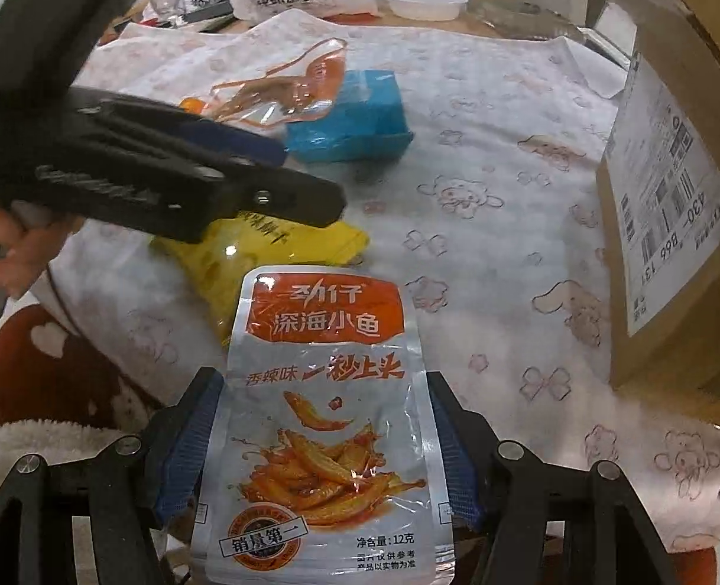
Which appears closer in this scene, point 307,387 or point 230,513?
point 230,513

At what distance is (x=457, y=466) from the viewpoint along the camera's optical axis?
8.3cm

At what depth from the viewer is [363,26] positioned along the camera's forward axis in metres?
0.403

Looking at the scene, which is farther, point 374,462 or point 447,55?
point 447,55

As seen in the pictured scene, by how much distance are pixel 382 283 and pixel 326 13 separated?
1.669 feet

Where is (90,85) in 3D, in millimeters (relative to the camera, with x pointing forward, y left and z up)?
(375, 402, 321)

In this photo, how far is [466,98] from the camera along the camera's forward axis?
26.6 centimetres

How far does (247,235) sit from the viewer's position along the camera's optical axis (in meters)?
0.159

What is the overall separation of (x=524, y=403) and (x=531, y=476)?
62mm

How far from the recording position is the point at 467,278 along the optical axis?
16.3cm

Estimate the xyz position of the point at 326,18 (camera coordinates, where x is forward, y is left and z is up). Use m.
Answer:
(0.443, 0.038, 0.421)

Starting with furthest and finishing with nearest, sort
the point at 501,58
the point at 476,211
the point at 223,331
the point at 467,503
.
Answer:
1. the point at 501,58
2. the point at 476,211
3. the point at 223,331
4. the point at 467,503

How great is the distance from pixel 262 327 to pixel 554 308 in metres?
0.126

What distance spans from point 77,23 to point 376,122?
6.22 inches

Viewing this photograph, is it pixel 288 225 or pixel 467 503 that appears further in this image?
pixel 288 225

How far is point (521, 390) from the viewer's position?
13.0cm

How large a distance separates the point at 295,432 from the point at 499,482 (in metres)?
0.059

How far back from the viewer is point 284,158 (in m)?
0.186

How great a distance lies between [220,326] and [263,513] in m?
0.086

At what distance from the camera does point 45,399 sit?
0.736 feet

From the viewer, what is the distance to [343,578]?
7.0 cm

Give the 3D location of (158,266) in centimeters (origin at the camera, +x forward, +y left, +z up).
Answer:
(17.5, 10.8, 1.4)

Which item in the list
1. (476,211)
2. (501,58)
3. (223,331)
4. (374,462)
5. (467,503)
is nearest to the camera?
(467,503)
